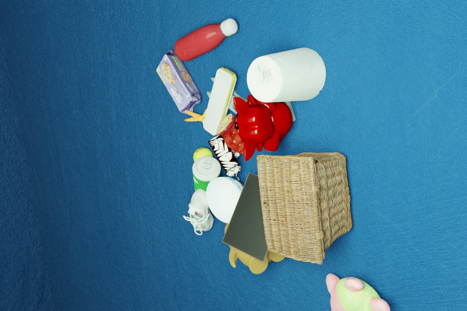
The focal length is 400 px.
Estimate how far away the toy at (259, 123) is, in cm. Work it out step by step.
Edge pixels: (249, 94), (249, 159)
Physical size across the view: about 16.4 cm
Size in the image = 159 - 94 = 65 px
Depth = focal length * physical size / size in the image = 400 * 16.4 / 65 = 100.9 cm
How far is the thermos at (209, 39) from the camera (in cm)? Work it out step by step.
Edge pixels: (175, 53), (237, 23)
Physical size across the view: about 20.3 cm
Size in the image = sqrt((237 - 175)^2 + (53 - 23)^2) = 69 px
Depth = focal length * physical size / size in the image = 400 * 20.3 / 69 = 117.7 cm
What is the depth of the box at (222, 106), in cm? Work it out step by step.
Edge pixels: (229, 69), (210, 134)
Physical size across the view: about 20.2 cm
Size in the image = sqrt((229 - 210)^2 + (134 - 69)^2) = 68 px
Depth = focal length * physical size / size in the image = 400 * 20.2 / 68 = 118.8 cm
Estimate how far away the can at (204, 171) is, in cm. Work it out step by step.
Edge pixels: (205, 156), (205, 190)
Physical size across the view: about 10.9 cm
Size in the image = 190 - 156 = 34 px
Depth = focal length * physical size / size in the image = 400 * 10.9 / 34 = 128.2 cm
